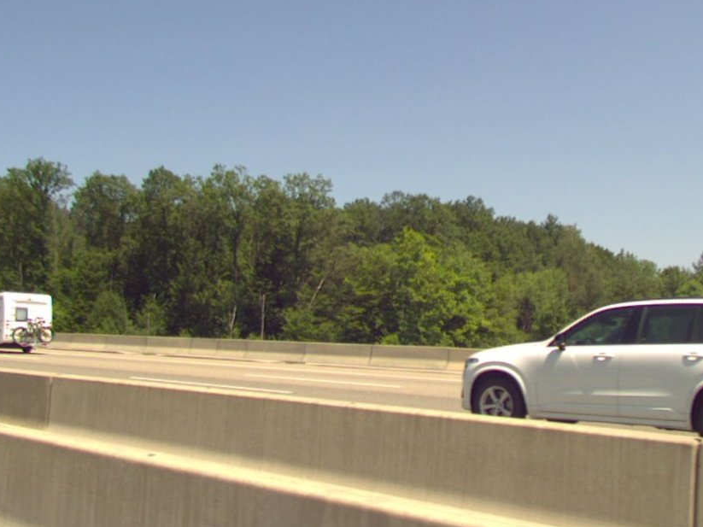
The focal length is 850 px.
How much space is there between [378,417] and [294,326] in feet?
221

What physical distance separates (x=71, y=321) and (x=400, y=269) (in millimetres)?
41849

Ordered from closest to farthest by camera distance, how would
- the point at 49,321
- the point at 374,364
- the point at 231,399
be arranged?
1. the point at 231,399
2. the point at 374,364
3. the point at 49,321

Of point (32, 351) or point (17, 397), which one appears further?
point (32, 351)

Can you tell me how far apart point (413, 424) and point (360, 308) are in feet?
222

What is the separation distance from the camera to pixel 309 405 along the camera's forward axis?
49.4 ft

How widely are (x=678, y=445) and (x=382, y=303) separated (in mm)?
69015

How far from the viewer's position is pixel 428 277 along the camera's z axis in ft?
227

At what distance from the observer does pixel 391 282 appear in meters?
77.3

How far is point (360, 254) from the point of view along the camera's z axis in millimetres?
79128

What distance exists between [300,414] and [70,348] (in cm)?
2545

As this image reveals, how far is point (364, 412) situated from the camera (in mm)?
13908

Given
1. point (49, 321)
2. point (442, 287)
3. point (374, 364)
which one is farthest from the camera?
point (442, 287)

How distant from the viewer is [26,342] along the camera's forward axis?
35.5 m

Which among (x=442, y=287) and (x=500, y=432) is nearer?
(x=500, y=432)

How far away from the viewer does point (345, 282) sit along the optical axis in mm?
77269

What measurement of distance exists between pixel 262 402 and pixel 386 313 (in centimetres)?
6178

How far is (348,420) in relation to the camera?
12.3m

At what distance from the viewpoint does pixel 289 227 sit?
80059 millimetres

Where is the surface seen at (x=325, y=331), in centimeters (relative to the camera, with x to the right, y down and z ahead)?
(-244, 611, 7799)

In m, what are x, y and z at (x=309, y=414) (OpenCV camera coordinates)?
(-0.65, 2.27, 13.09)

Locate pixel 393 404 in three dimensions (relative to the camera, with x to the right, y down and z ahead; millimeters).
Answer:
(770, 2513, 15575)

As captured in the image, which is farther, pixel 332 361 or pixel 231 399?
pixel 332 361
